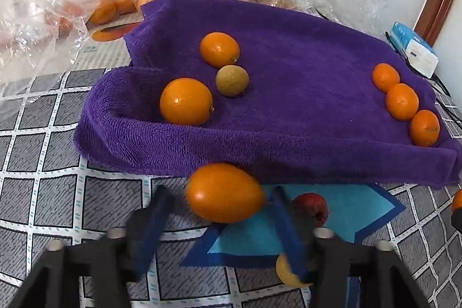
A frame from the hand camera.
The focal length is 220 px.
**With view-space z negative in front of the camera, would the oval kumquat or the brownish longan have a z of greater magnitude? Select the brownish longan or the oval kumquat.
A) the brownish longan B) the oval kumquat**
A

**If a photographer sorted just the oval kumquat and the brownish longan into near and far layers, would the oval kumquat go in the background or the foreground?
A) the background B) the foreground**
B

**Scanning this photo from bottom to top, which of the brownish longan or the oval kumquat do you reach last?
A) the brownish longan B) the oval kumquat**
A

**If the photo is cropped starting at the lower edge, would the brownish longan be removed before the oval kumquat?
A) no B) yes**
A

